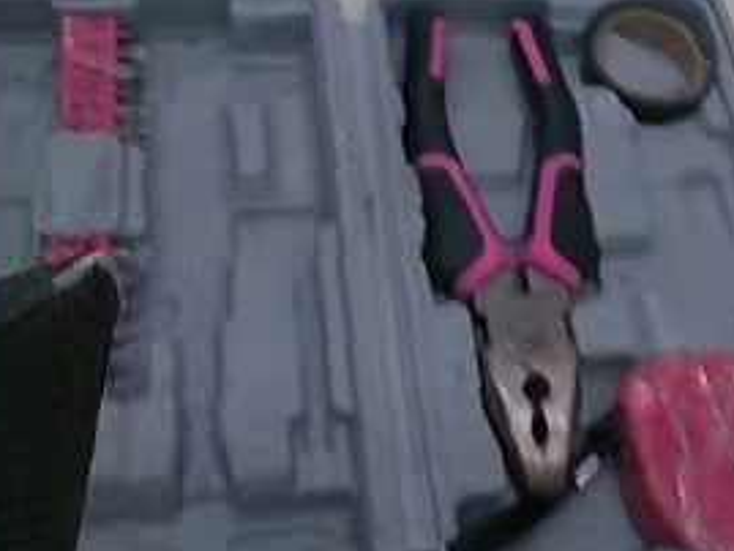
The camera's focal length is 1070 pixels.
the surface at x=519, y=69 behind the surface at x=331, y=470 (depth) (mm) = 58
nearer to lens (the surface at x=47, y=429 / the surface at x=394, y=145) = surface at x=47, y=429
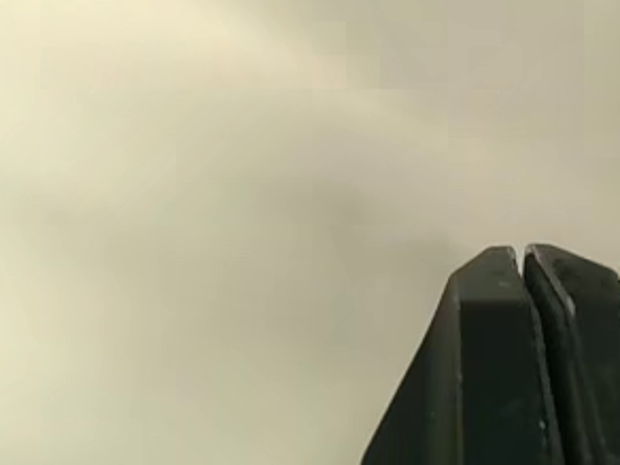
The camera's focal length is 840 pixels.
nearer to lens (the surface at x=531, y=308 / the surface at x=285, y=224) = surface at x=531, y=308
